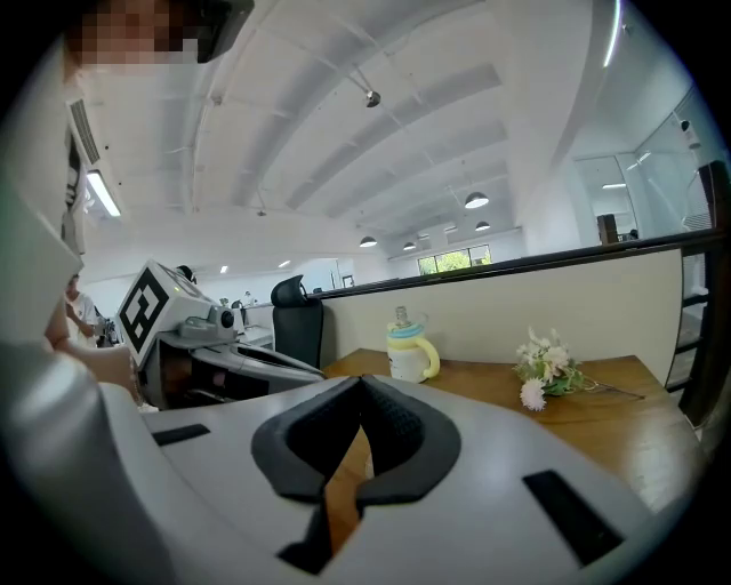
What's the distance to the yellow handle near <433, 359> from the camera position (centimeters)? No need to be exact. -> roughly 38 cm
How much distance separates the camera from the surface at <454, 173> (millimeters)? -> roughly 3420 mm
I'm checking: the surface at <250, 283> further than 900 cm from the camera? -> no
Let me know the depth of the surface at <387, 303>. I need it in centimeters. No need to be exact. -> roughly 67 cm
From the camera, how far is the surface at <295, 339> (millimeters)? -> roughly 922 mm
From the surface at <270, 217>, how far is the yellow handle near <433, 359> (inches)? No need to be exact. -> roughly 196 in
